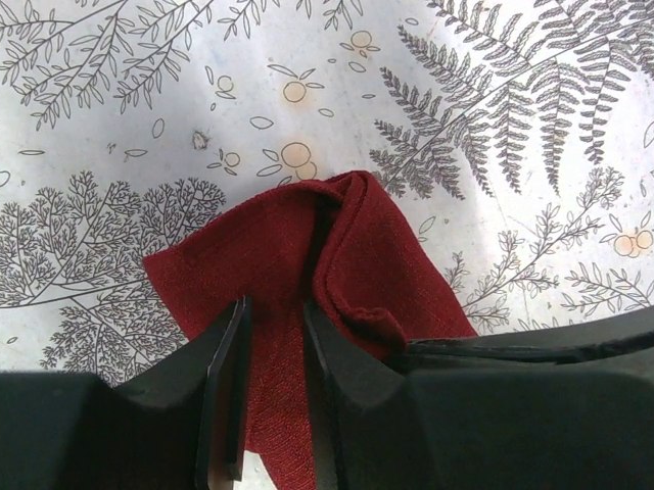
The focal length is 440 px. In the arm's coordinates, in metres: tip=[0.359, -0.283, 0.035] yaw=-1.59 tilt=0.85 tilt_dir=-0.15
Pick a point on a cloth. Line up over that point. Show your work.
Cloth: pixel (316, 240)
Spot straight below the gripper: (271, 301)
Error right in the image ≈ 0.017 m
Error up in the image ≈ 0.022 m
Image right, in the arm's axes = (cos(yaw), sin(yaw)) = (cos(-1.59), sin(-1.59)) = (-0.019, -1.000)
Image up, in the arm's axes = (-sin(yaw), cos(yaw)) = (1.000, -0.019)
Move = error right × image right + error up × image up = 0.017 × (-0.019, -1.000) + 0.022 × (1.000, -0.019) = (0.022, -0.017) m
Target = tip + move = (0.359, -0.283) + (0.022, -0.017) = (0.381, -0.300) m
Distance to move = √(0.022² + (-0.017)²) = 0.028 m
Already lined up (within 0.02 m)? 0.028 ≥ 0.02, so no
